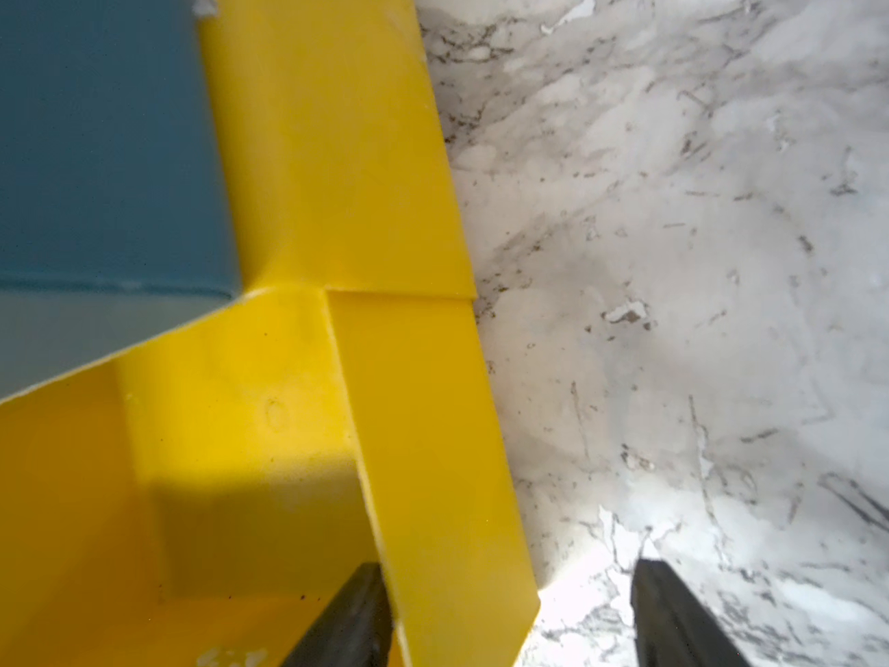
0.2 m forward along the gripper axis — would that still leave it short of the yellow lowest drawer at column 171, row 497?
no
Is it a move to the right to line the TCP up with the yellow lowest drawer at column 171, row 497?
no
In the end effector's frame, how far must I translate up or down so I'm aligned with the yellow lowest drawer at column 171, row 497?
down by 0.062 m
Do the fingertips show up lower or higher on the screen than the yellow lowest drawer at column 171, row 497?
lower
